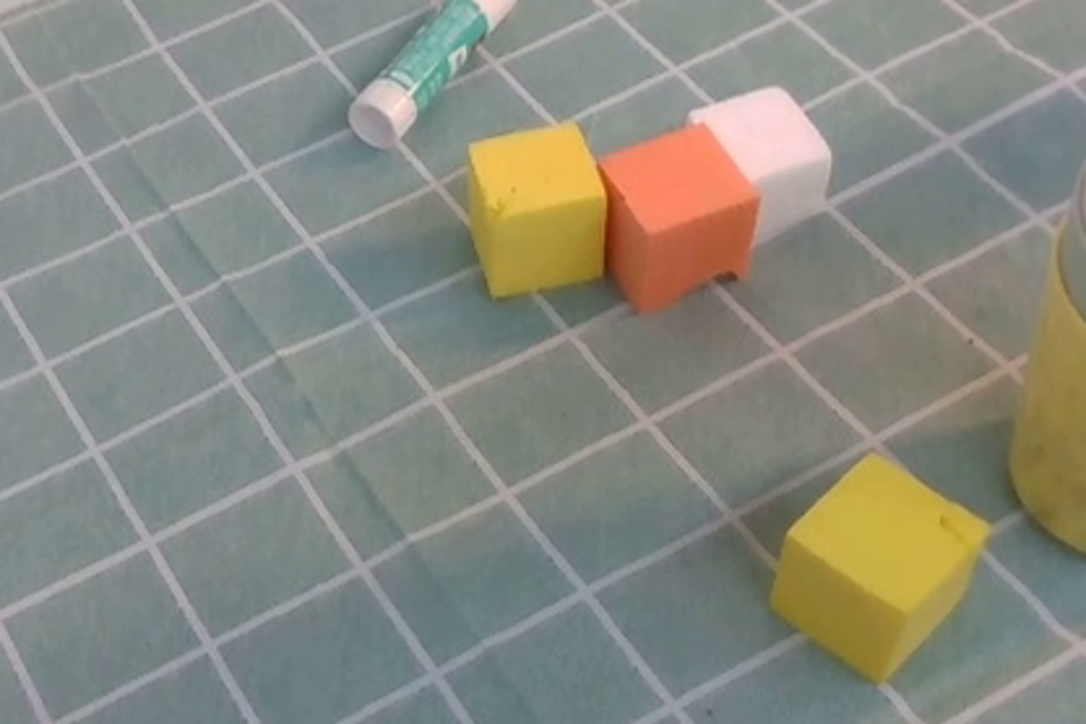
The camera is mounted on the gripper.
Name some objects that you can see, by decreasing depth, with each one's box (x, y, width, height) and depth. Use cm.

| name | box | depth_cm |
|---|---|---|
| white cube | [688, 86, 143, 159] | 47.8 |
| yellow cube | [469, 122, 138, 177] | 46.1 |
| orange cube | [599, 125, 161, 188] | 45.3 |
| yellow cube | [771, 456, 219, 226] | 38.3 |

